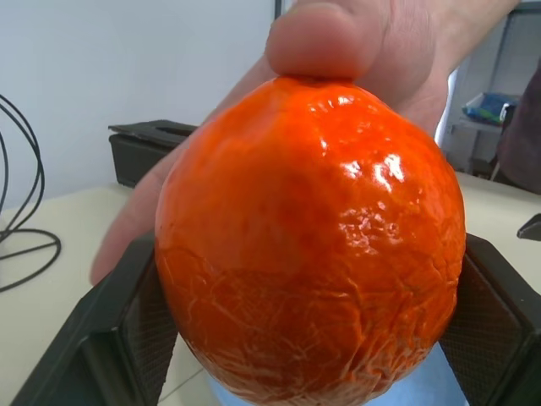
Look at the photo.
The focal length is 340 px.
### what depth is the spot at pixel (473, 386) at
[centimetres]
6.8 centimeters

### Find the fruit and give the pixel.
(308, 244)

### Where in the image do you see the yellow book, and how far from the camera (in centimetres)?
I can't see the yellow book here.

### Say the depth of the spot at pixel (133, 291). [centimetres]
6.3 centimeters

